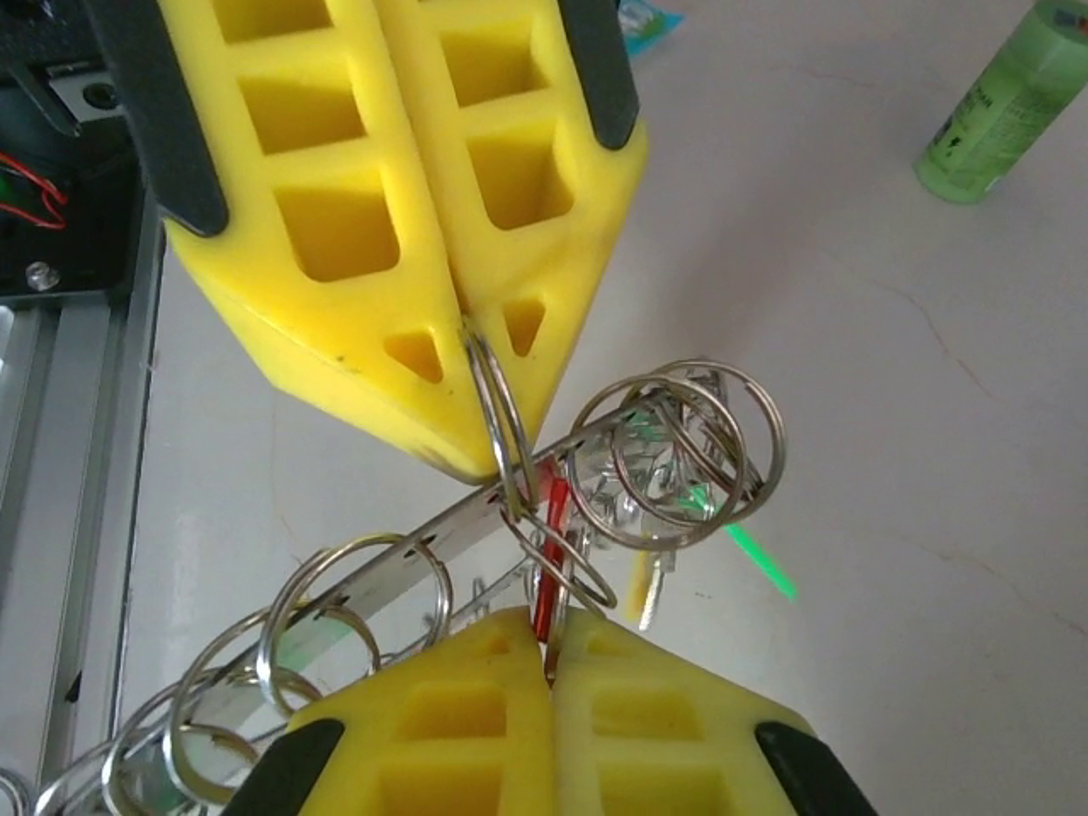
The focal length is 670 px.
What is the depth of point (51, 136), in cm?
31.2
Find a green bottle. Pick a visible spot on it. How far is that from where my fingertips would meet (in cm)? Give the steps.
Where the fingertips would meet: at (550, 646), depth ≈ 9.4 cm
Green bottle: at (1037, 72), depth ≈ 36.1 cm
Ahead = object depth − fingertip depth = 36.1 − 9.4 = 26.7 cm
Right of the fingertips ≈ 26.9 cm
Down from the fingertips ≈ -21.6 cm
Distance = √(ahead² + right² + down²) = √(26.7² + 26.9² + (-21.6)²) = 43.6 cm
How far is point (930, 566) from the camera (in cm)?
30.1
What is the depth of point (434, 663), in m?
0.075
